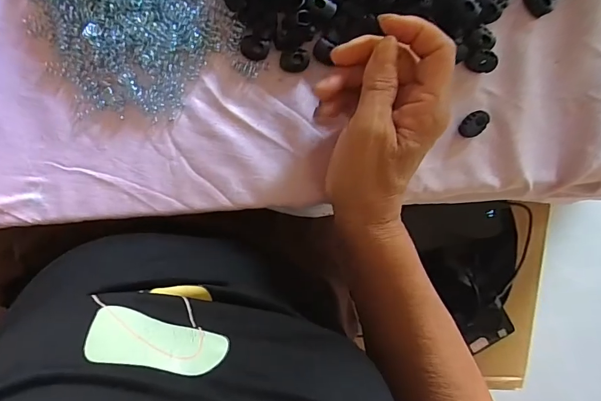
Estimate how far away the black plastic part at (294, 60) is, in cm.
30.2
